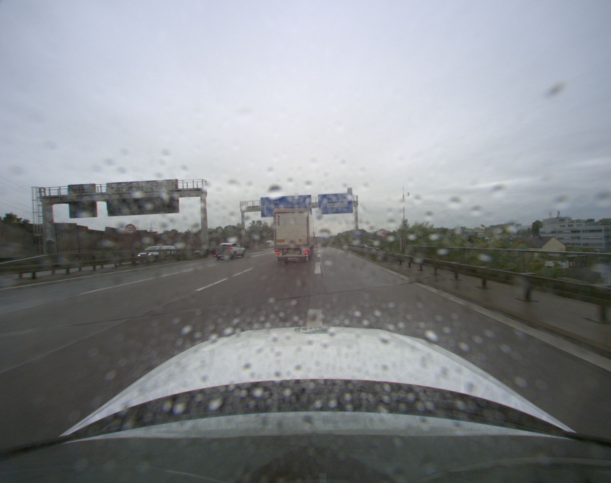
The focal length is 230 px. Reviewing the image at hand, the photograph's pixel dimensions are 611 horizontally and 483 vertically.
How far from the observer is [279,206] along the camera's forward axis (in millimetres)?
40157

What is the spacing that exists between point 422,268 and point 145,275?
1357 cm

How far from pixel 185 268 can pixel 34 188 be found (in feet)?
94.0

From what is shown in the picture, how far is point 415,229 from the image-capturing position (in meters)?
19.8

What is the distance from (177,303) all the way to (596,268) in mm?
9191

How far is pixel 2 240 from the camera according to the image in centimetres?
2438

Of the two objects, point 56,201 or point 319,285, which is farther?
point 56,201

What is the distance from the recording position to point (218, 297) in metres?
6.39

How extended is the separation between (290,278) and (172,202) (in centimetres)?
2523

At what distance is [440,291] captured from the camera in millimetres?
6544

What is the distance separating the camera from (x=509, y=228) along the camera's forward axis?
30.3 ft

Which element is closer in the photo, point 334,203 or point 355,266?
point 355,266

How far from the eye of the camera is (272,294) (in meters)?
6.60

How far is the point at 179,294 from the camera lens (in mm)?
6835

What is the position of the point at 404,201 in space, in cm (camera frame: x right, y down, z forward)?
(693, -276, 1672)

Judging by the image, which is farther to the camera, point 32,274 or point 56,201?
point 56,201

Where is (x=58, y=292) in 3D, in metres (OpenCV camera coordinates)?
(-8.28, 1.69, 7.54)

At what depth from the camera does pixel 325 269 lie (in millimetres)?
12479

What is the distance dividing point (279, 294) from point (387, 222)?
50.3 ft

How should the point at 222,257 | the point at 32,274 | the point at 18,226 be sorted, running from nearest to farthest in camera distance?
the point at 32,274 < the point at 222,257 < the point at 18,226

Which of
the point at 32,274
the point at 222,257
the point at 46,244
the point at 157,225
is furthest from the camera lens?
the point at 46,244

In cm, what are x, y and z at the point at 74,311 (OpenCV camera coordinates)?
(-541, 161, 525)

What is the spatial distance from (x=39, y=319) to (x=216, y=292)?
357 centimetres
